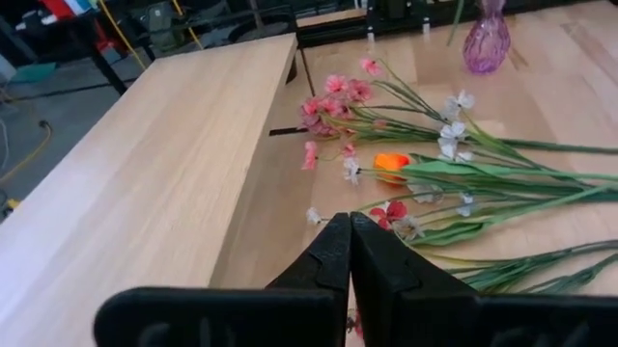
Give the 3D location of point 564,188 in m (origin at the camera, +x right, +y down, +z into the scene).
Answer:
(0.251, 0.012, 0.307)

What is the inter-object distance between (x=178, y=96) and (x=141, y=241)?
0.177 metres

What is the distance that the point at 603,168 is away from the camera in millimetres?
318

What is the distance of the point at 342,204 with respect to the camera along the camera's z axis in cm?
35.9

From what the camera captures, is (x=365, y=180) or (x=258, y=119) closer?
(x=258, y=119)

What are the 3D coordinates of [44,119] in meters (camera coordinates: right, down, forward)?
(-2.466, -0.534, 2.855)

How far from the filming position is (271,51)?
1.125 feet

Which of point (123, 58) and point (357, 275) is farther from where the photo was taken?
point (123, 58)

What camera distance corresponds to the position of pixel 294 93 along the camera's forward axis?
1.835ft

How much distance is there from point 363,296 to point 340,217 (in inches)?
1.05

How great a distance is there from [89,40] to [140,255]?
10.013ft

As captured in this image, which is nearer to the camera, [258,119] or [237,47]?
[258,119]

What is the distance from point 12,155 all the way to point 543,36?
3.407m

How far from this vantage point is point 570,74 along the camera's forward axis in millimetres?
431

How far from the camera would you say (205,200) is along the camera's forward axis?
0.197 metres

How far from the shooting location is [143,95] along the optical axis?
0.332m

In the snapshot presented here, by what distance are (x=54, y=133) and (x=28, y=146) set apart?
20.5cm

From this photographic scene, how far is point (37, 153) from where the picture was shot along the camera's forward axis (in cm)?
239.3

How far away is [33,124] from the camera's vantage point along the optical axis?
2806mm

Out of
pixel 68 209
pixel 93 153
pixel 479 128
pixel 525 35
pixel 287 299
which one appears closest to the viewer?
pixel 287 299

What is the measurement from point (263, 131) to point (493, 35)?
1.279 feet

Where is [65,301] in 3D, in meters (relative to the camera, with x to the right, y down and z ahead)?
(-0.131, 0.066, 0.164)

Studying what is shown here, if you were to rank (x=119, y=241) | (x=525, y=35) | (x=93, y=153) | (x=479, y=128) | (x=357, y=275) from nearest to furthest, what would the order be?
(x=357, y=275) < (x=119, y=241) < (x=93, y=153) < (x=479, y=128) < (x=525, y=35)
